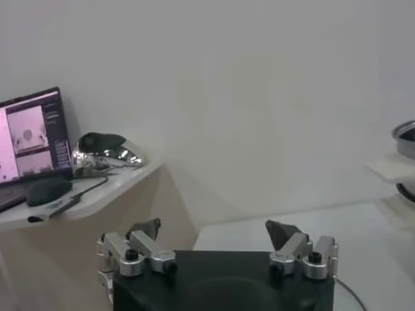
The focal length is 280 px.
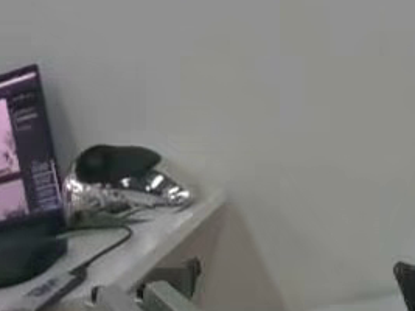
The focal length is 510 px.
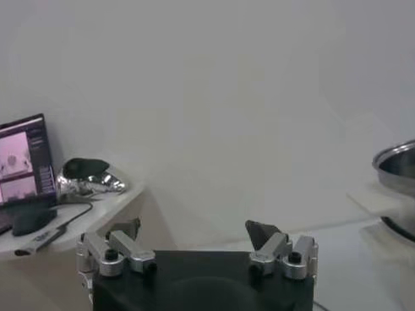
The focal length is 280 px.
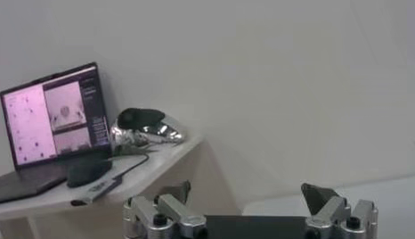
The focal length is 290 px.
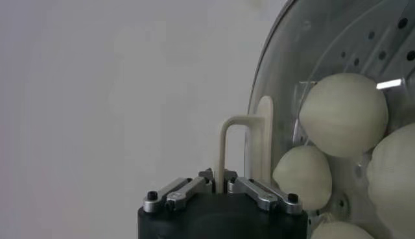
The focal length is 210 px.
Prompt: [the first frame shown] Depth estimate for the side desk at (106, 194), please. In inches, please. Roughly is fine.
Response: 20 in

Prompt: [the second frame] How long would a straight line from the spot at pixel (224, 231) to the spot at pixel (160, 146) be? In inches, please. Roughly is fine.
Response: 6 in

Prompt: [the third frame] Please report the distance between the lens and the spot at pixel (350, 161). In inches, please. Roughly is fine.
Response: 28 in

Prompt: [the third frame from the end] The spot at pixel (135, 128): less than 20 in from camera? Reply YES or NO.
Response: NO

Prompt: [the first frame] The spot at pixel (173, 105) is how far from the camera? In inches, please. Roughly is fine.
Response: 29 in

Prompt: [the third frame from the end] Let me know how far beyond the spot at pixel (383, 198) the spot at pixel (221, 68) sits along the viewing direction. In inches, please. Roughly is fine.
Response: 14 in

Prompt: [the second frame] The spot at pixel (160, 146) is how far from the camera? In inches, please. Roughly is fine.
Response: 32 in

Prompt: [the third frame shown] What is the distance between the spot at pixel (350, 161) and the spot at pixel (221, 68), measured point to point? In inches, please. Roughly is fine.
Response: 15 in

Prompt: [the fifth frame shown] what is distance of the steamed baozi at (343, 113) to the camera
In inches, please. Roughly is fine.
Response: 7 in

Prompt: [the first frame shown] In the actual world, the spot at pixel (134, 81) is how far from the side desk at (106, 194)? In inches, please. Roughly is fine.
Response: 14 in

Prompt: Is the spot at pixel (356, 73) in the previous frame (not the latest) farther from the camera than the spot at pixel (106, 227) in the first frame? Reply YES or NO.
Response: NO

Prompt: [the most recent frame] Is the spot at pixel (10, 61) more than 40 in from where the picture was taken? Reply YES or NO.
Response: NO

